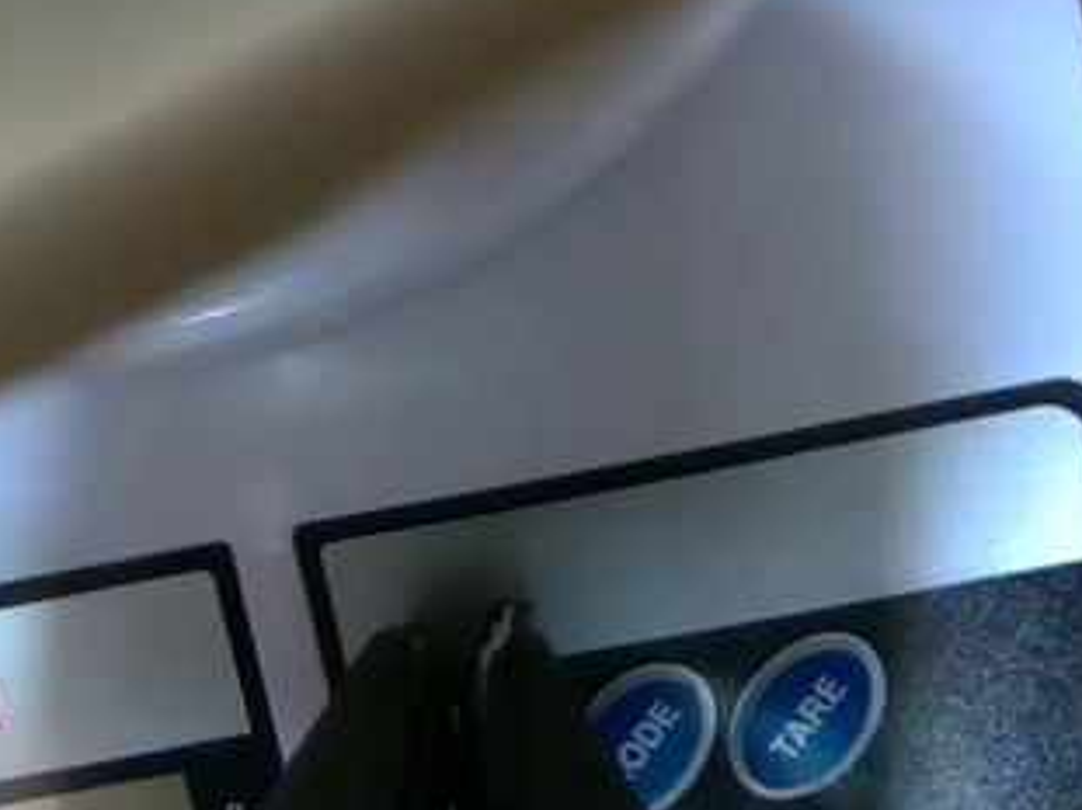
If this photo were printed on thin paper and viewed from the printed side, on which side would the white digital scale seen at (x=756, y=422) be: right or left?

Right

For a person standing where the camera is and facing the same way, which hand, right or left, is farther from the white digital scale seen at (x=756, y=422)?

Left

